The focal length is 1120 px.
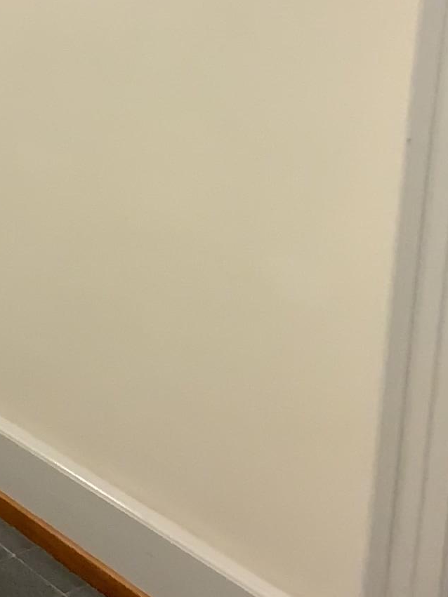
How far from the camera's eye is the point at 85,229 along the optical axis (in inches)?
100.0

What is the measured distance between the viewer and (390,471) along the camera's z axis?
6.52 ft

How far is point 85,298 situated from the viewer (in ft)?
8.48

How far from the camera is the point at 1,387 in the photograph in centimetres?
292

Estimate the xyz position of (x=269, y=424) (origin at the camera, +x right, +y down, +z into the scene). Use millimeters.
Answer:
(87, 241, 2212)

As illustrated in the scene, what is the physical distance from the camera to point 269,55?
6.71ft

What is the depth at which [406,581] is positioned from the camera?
1.99 m

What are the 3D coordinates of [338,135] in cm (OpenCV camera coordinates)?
(20, -29, 197)

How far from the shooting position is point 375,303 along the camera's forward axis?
6.51ft

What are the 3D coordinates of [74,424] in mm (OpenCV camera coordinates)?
(-358, 300, 2708)

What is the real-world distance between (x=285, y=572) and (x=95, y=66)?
3.68 feet

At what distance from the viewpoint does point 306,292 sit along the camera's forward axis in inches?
81.9

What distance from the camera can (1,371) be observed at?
2.91 meters
